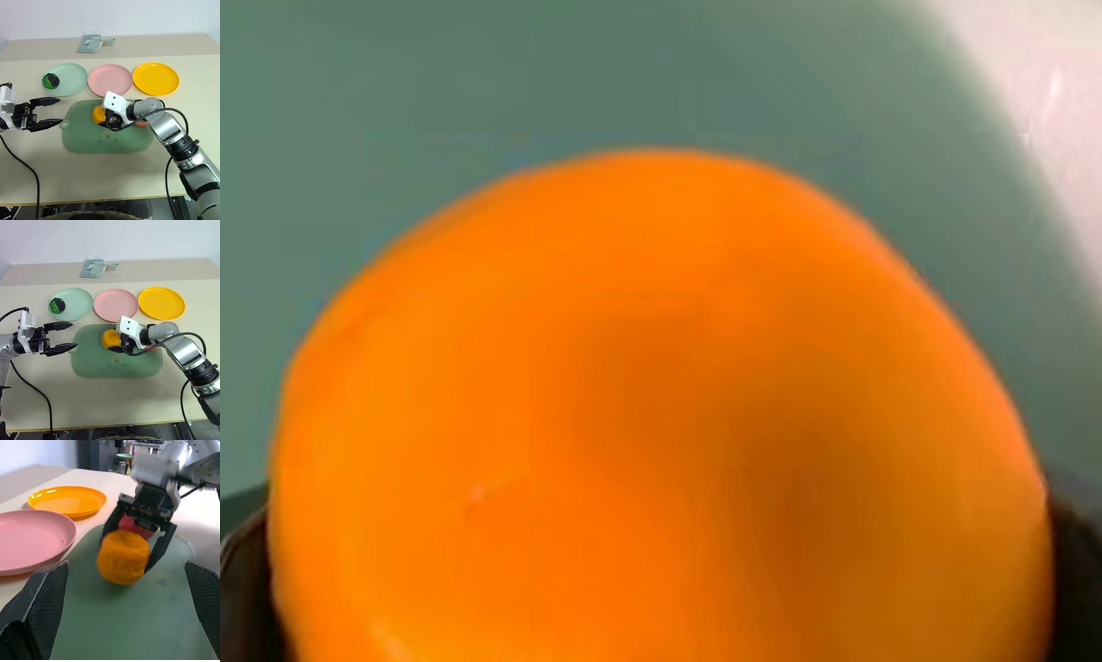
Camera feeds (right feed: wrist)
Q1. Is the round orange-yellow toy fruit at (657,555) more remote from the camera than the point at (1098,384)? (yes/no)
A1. no

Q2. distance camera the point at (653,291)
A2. Approximately 7.4 centimetres.

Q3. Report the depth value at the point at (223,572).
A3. Depth: 6.7 centimetres.

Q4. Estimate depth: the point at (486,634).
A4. The point at (486,634) sits about 6.2 centimetres away.

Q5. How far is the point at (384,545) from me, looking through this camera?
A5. I'd say 6.5 centimetres.

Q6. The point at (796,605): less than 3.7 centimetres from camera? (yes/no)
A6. no

